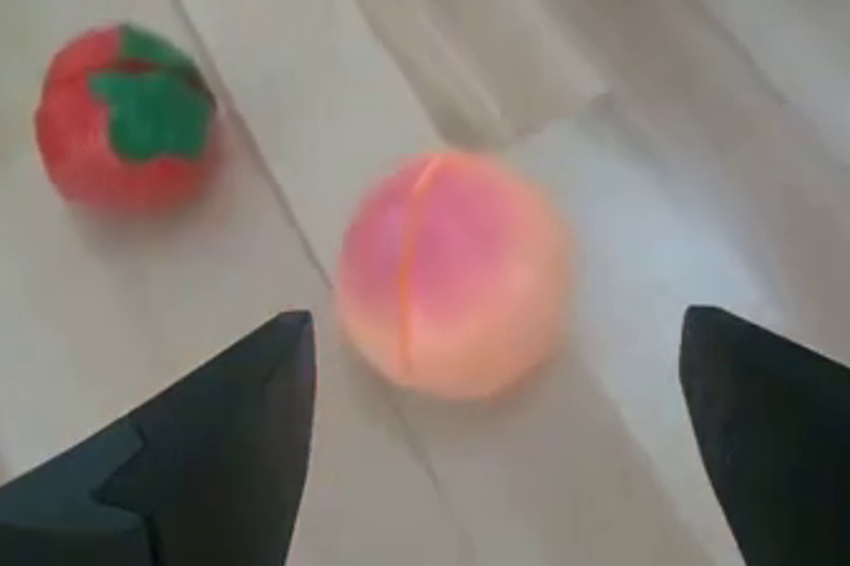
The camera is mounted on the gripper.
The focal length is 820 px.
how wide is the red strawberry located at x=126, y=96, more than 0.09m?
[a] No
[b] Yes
a

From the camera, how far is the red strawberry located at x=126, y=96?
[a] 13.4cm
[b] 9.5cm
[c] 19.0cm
c

